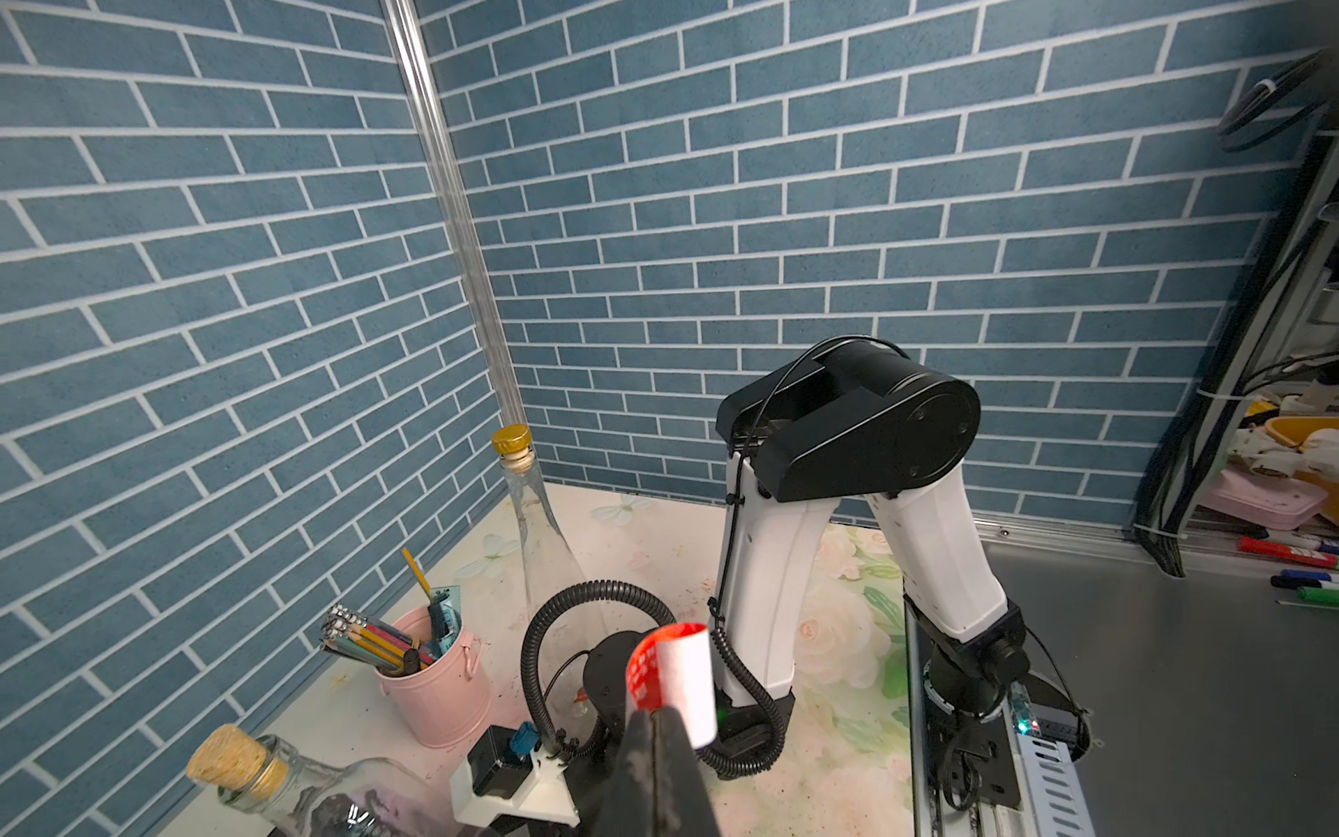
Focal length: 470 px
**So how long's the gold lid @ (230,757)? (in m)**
0.046 m or so.

